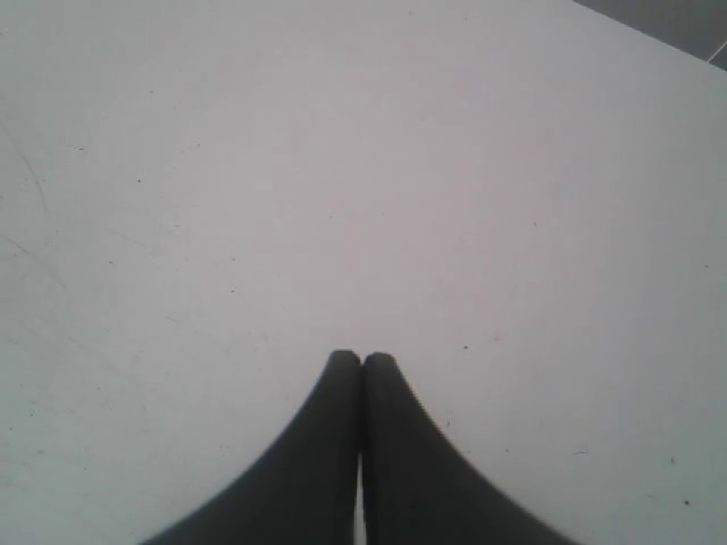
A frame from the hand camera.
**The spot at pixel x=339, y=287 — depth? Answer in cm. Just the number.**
28.9

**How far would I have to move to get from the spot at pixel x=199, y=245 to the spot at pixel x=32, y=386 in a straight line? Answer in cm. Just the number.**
9.4

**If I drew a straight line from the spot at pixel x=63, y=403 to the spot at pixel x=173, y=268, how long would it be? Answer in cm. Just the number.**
7.5

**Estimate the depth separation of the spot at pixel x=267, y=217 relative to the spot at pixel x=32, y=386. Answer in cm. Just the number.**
6.3

